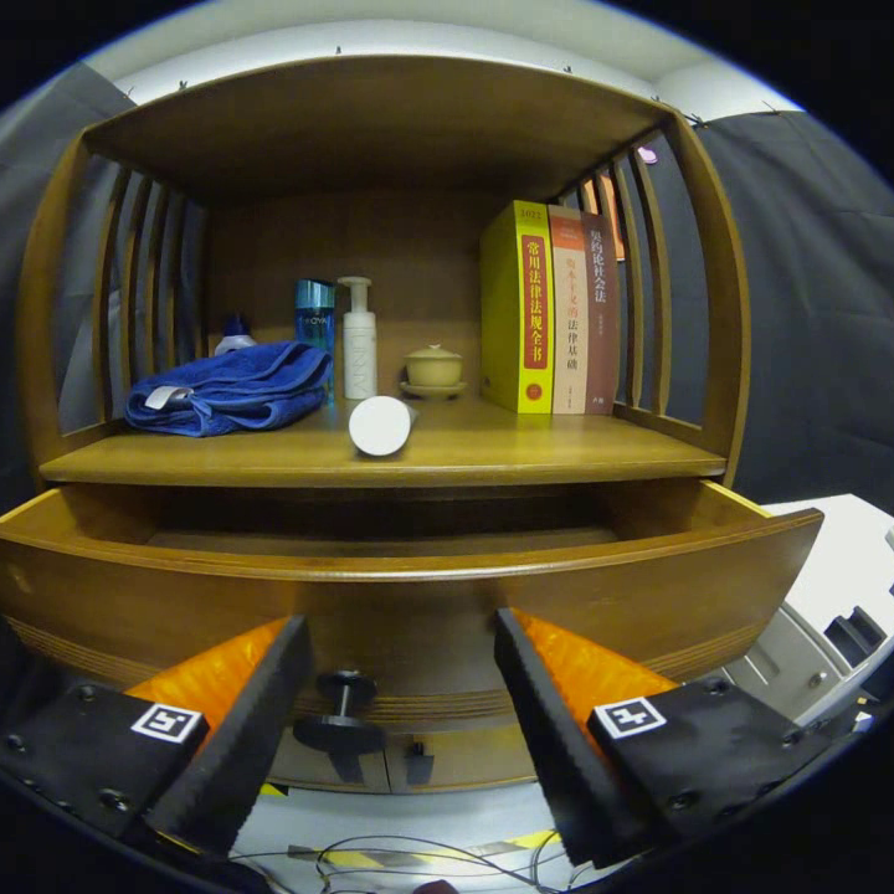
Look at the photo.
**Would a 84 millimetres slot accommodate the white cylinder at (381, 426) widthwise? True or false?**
True.

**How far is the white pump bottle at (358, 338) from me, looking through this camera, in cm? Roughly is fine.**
That's 49 centimetres.

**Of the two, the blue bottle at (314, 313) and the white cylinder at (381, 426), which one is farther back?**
The blue bottle, it's more distant.

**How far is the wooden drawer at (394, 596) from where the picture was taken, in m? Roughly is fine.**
About 0.14 metres.

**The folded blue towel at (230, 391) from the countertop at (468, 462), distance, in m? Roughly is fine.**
Estimated: 0.20 metres.

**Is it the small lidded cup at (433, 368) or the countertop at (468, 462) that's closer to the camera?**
The countertop, I think.

